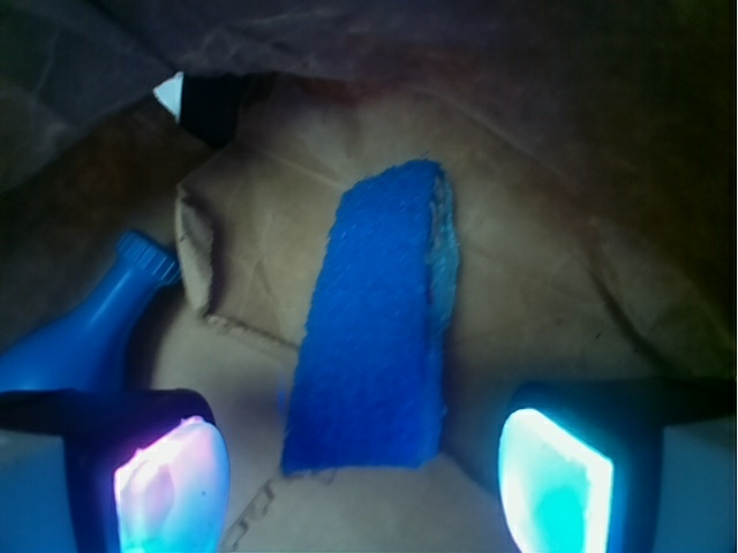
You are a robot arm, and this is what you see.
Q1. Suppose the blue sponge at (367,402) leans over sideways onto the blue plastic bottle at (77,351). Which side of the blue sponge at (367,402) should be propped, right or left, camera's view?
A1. left

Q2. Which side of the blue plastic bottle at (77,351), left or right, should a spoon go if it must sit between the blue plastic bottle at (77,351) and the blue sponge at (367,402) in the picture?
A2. right

